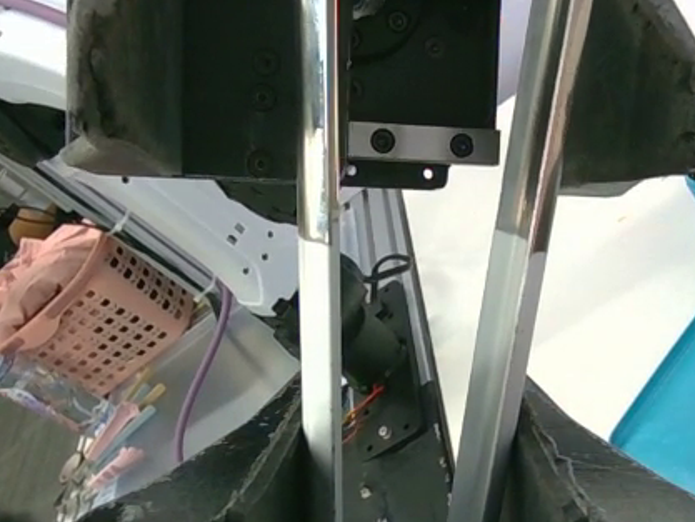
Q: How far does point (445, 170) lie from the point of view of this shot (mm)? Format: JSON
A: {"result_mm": 185}
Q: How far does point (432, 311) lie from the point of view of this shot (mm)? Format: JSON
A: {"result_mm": 688}
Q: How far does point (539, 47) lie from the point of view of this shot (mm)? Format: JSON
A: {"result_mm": 96}
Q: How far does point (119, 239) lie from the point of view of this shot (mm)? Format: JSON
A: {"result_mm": 934}
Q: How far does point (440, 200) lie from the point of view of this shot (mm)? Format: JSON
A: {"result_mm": 794}
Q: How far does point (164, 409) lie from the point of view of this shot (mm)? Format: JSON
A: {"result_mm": 937}
